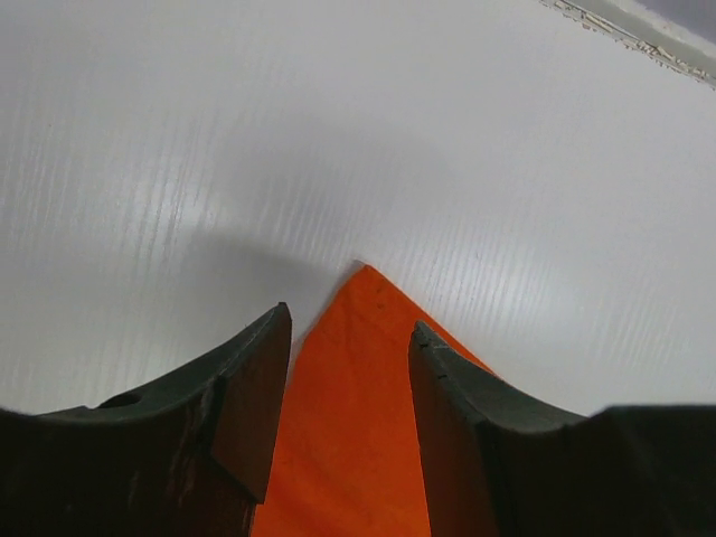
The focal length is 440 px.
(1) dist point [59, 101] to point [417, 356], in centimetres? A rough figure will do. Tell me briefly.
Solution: About 16 centimeters.
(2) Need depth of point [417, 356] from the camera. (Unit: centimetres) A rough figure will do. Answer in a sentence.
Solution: Its depth is about 12 centimeters.
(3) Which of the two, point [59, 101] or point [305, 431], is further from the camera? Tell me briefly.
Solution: Looks like point [305, 431].
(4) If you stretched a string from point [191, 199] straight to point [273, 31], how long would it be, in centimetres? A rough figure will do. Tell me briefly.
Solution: 7 centimeters
